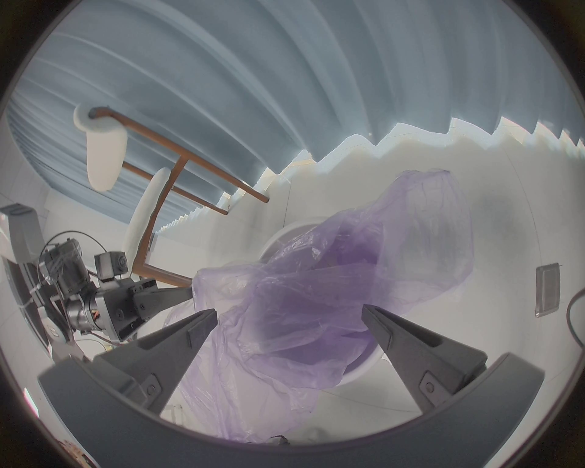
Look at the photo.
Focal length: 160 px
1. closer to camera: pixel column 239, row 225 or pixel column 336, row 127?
Pixel column 336, row 127
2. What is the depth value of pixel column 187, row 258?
42.7 in
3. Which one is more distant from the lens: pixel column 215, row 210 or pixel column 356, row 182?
Pixel column 215, row 210
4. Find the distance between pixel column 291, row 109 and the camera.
14.5 in
